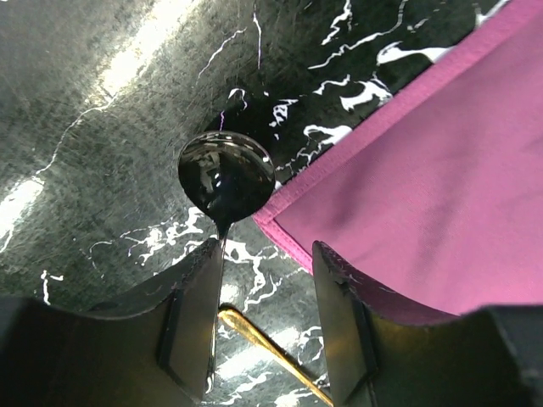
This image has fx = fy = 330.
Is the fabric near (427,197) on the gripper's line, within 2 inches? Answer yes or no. no
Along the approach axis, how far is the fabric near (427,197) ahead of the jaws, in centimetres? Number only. 1.9
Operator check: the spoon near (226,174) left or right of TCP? left
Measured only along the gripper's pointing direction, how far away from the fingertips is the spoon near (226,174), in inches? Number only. 0.2
